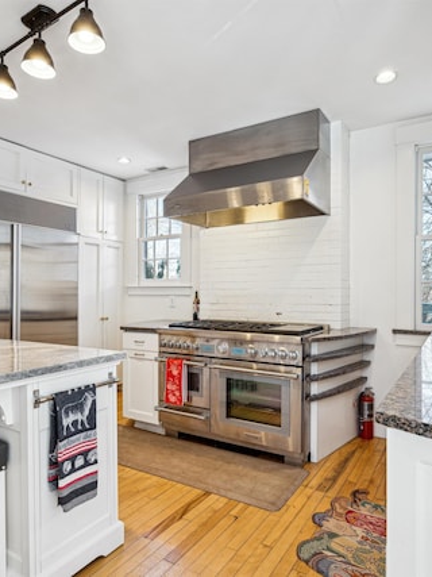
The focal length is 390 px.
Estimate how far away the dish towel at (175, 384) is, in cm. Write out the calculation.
Edge pixels: (175, 358), (174, 406)
Real size: about 39.1 cm
Apparent size = sqrt((175 - 174)^2 + (406 - 358)^2) = 48 px
Distance from the camera = focal length * real size / apparent size = 390 * 39.1 / 48 = 317.7 cm
